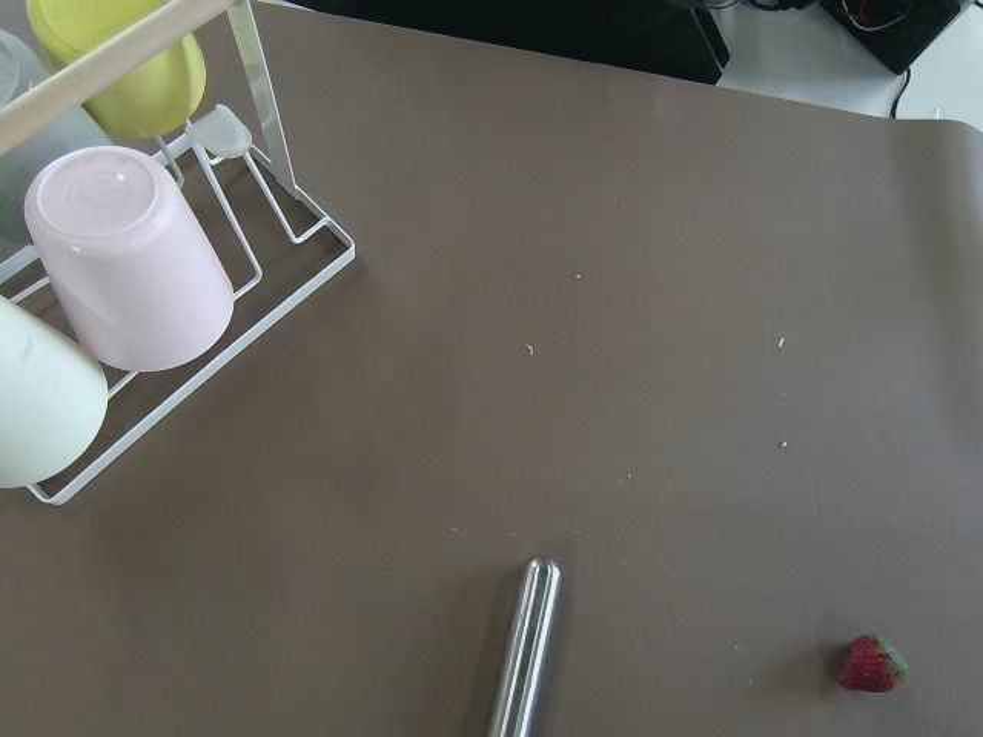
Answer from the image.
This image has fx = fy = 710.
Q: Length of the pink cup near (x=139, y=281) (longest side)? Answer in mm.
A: Roughly 99 millimeters.
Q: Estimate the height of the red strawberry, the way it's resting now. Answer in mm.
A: Roughly 29 millimeters.
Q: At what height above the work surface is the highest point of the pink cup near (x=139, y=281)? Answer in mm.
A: Roughly 162 millimeters.
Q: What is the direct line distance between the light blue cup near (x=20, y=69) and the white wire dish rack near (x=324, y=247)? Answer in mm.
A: Roughly 194 millimeters.
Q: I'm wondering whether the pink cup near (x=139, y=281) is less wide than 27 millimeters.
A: No.
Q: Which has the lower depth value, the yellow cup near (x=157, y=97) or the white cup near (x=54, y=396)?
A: The white cup.
